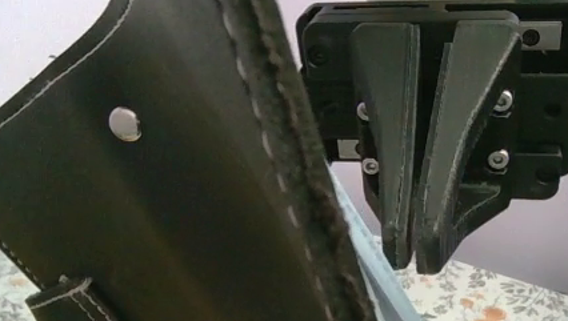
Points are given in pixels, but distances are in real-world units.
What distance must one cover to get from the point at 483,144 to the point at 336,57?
2.24 inches

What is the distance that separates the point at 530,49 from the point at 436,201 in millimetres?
79

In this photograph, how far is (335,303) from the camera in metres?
0.062

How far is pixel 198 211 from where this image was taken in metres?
0.111

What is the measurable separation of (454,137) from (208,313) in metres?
0.075

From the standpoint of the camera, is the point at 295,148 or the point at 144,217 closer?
the point at 295,148

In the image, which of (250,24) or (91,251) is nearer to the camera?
(250,24)

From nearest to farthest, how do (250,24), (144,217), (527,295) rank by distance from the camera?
(250,24) → (144,217) → (527,295)

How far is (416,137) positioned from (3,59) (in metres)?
0.693

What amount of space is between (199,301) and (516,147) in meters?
0.121

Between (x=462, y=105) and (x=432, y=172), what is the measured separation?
0.023m

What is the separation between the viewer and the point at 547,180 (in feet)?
0.630

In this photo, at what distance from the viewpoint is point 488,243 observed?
2.808 ft

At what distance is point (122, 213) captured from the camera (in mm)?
121

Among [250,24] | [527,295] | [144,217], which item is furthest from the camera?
[527,295]

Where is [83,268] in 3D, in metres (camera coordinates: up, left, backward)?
(-0.024, 0.043, -0.133)

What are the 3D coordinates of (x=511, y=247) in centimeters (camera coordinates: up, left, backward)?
(-13.1, -34.7, -83.3)

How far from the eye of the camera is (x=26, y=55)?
766mm

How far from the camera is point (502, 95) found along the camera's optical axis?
0.167 metres

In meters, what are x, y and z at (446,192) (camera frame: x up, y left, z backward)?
(-0.008, -0.040, -0.139)

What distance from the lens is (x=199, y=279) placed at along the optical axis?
121 millimetres

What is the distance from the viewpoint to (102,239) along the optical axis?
12.6cm
